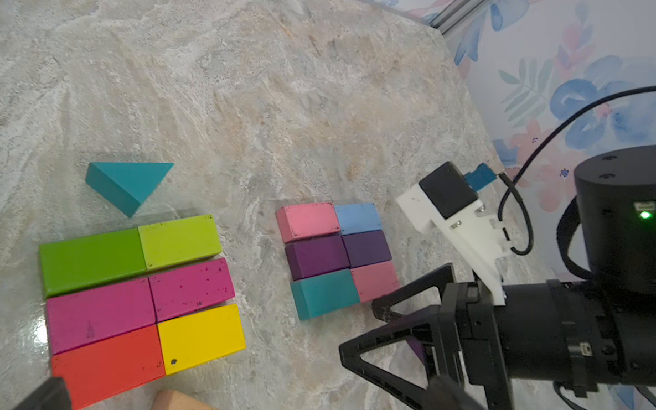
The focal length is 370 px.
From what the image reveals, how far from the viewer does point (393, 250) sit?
433 mm

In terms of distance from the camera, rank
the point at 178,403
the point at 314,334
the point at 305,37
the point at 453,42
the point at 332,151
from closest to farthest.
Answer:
the point at 178,403 < the point at 314,334 < the point at 332,151 < the point at 305,37 < the point at 453,42

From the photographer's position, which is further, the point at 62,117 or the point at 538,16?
the point at 538,16

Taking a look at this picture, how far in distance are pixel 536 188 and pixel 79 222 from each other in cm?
70.7

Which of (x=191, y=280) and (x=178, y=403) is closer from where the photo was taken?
(x=178, y=403)

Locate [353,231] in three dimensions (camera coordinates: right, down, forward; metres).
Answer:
(0.021, 0.023, 0.380)

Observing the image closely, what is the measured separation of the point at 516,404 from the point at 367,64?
422mm

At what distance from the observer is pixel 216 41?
0.365 m

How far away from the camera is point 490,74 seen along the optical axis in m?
0.752

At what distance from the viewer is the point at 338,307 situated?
0.334m

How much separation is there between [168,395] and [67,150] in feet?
0.558

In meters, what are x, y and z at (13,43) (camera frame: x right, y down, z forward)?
(-0.232, -0.112, 0.229)

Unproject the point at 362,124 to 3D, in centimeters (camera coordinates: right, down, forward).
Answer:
(3.9, -9.5, 48.0)

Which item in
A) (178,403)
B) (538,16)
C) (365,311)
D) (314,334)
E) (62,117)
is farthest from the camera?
(538,16)

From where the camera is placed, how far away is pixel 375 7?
2.063ft

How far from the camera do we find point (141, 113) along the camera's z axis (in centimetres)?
28.1

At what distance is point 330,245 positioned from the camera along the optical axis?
353 millimetres

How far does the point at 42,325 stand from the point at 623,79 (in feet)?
2.525

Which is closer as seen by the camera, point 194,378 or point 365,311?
point 194,378

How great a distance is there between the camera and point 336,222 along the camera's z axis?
369 mm

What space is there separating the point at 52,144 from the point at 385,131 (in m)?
0.388

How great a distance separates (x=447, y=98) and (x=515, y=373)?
1.545 ft

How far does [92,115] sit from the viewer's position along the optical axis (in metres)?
0.253
